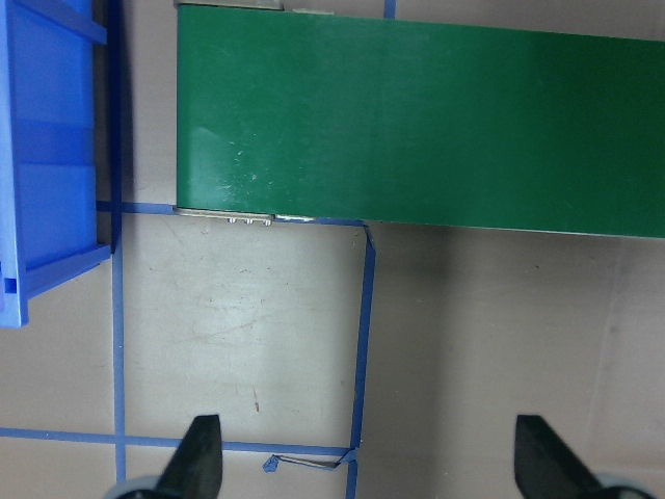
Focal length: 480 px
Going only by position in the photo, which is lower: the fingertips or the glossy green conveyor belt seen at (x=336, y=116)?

The fingertips are lower in the photo.

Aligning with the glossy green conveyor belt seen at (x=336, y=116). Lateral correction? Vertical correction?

1.4 centimeters left and 13.7 centimeters up, roughly.

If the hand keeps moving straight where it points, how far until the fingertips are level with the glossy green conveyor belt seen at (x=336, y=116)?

About 23.0 centimeters, forward only.

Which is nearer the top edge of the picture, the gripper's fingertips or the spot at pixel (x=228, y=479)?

The gripper's fingertips are closer to the top edge than the spot at pixel (x=228, y=479).

